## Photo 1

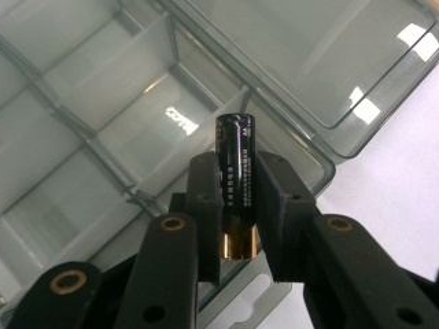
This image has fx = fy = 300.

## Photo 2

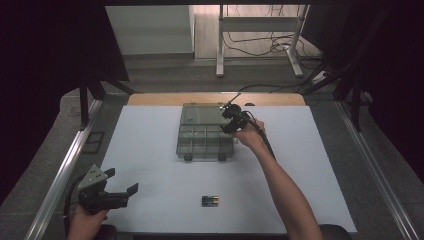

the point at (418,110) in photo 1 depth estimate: 17 centimeters.
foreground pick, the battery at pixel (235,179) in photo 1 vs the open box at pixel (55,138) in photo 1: The battery.
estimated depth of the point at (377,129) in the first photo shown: 16 centimeters.
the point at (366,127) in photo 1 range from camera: 16 centimeters.
